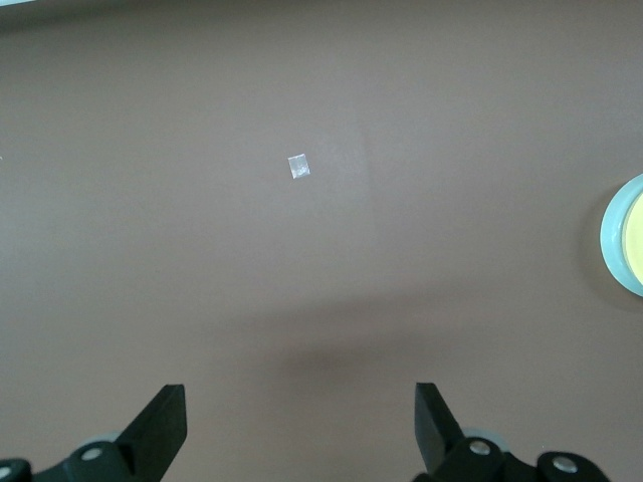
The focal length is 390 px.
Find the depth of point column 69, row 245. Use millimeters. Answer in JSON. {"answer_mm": 554}
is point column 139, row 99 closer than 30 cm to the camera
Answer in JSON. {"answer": false}
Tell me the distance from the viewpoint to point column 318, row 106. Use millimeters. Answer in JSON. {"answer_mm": 531}
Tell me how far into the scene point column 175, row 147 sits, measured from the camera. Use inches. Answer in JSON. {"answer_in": 21.3}
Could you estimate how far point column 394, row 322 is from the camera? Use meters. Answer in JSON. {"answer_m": 0.545}
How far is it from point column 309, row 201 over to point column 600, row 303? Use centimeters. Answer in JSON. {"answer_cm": 42.6}
